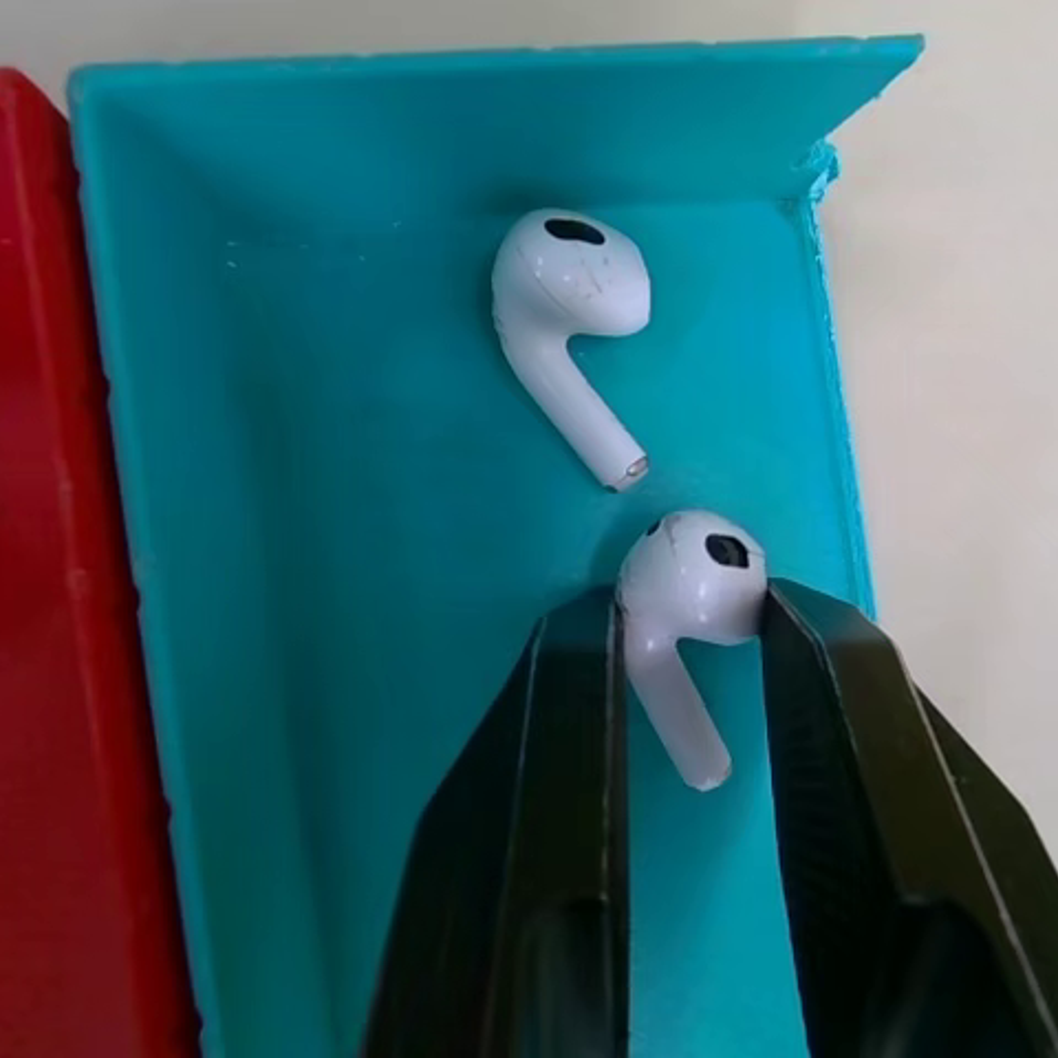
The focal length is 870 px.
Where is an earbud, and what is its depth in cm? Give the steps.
Location: (695, 571)
Edge pixels: (661, 741), (706, 512)
Size in pixels = √((706 − 661)² + (741 − 512)²) = 233 px
Actual size ≈ 2.6 cm
Depth = focal length × actual size ÷ size in pixels = 870 × 2.6 ÷ 233 = 9.7 cm
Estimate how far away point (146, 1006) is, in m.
0.082
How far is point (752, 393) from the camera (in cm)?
11.6
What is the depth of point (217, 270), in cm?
10.0
